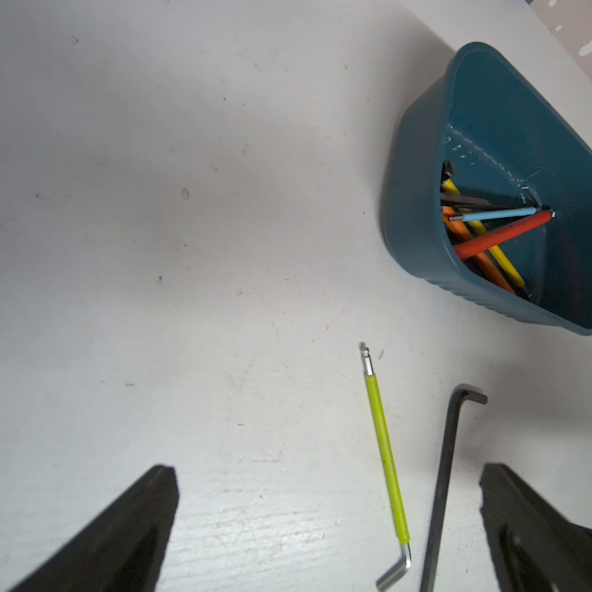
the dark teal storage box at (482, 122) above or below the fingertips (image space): Above.
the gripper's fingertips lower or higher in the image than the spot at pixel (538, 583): Higher.
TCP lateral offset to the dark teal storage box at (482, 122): Right by 13.0 cm.
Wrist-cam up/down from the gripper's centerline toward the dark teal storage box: Up.
